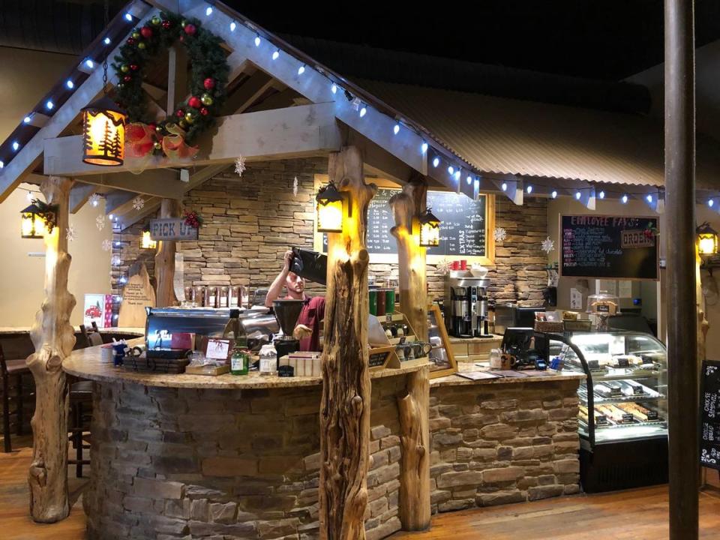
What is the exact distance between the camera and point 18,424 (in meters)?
7.80

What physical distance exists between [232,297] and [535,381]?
13.5 feet

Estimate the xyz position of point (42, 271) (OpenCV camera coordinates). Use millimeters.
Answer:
(-4682, 17, 8672)

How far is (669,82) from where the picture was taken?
122 inches

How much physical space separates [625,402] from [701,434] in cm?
74

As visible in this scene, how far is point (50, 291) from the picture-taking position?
5.30 meters

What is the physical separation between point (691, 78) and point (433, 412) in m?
3.41

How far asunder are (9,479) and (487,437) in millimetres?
4957

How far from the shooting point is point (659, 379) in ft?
20.6

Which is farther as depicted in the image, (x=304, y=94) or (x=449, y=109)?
(x=449, y=109)

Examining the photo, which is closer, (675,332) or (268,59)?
(675,332)

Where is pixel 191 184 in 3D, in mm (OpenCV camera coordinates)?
(-2209, -1127, 7719)

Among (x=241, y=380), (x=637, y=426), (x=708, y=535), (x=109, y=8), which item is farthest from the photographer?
(x=109, y=8)

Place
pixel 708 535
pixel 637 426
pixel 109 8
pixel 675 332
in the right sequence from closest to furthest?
pixel 675 332 → pixel 708 535 → pixel 637 426 → pixel 109 8

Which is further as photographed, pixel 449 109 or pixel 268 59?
pixel 449 109

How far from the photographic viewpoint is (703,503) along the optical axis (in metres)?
5.57

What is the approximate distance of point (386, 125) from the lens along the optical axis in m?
4.04

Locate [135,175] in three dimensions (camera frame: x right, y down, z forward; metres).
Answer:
(-2.48, -1.04, 6.49)

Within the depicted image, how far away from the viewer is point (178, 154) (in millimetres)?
4684

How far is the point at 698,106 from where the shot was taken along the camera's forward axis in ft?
26.2

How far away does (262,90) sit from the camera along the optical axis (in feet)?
17.8

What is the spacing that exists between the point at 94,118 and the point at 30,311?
5307 mm

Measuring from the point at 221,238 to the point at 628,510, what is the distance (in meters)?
5.71
